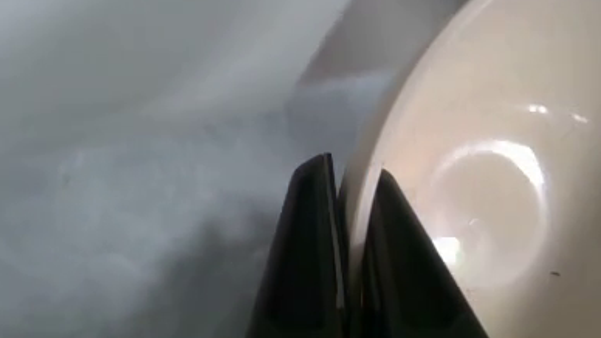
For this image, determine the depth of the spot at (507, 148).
16.1 cm
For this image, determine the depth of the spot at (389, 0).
39.7 cm
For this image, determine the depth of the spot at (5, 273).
63.8 cm
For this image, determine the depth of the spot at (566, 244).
16.7 cm
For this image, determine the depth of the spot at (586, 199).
16.5 cm
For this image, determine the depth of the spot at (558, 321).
16.1 cm
